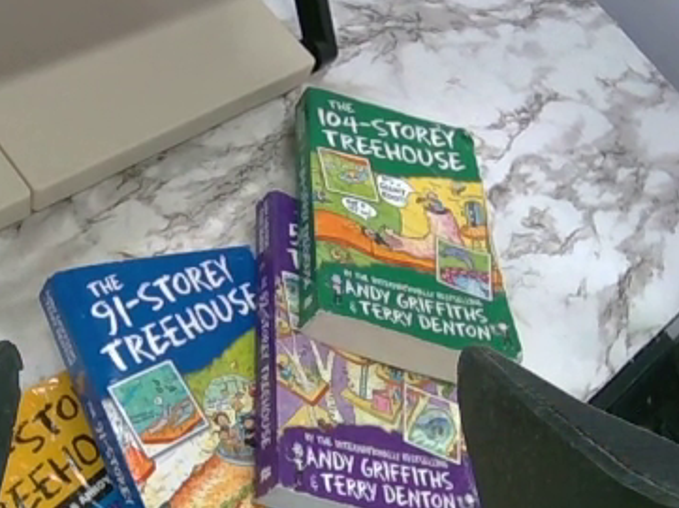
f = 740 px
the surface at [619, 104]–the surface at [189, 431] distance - 21.3 inches
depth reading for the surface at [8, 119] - 16.3 inches
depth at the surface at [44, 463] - 13.4 inches
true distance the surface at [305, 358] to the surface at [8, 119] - 8.7 inches
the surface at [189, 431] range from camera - 13.6 inches
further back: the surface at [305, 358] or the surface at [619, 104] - The surface at [619, 104]
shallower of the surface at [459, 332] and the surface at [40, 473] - The surface at [40, 473]
